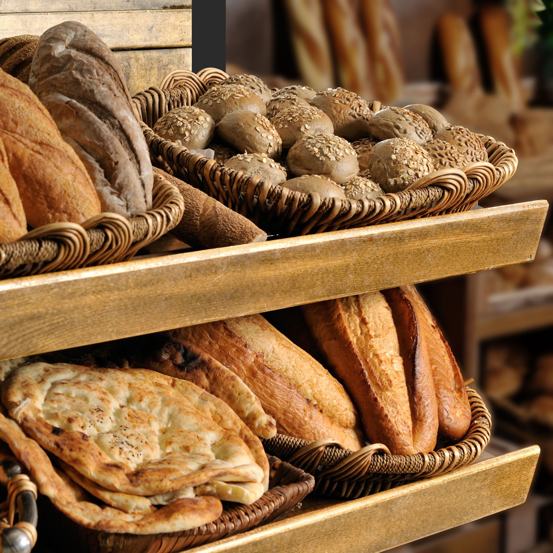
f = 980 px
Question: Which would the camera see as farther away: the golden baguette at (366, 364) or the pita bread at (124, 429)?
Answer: golden baguette

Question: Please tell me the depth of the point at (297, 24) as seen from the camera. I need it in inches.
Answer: 26.6

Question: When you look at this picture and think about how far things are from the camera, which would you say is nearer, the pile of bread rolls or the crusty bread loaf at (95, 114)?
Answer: crusty bread loaf

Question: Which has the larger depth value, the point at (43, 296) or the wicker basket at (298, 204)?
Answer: wicker basket at (298, 204)

